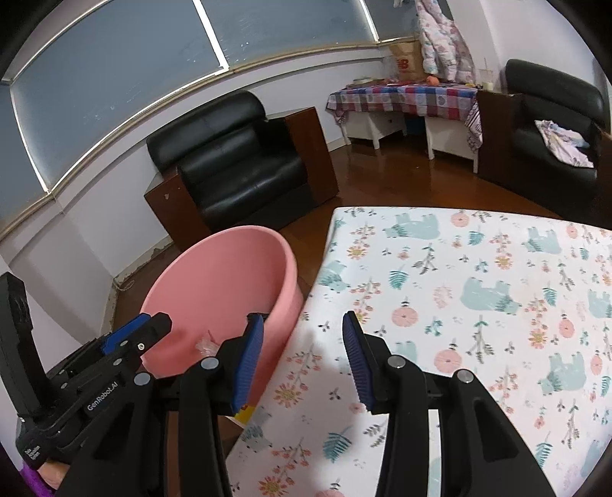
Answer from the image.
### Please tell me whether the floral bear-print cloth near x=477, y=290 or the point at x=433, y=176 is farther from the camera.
The point at x=433, y=176

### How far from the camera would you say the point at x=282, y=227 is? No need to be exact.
1228 mm

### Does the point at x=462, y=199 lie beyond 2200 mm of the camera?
No

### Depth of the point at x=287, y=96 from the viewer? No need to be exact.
1516 mm

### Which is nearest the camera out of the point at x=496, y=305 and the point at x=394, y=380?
The point at x=394, y=380

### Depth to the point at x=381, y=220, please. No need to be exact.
277 mm

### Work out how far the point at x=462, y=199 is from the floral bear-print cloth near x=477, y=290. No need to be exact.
1085 mm

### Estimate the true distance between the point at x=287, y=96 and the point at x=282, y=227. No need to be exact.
1143 mm

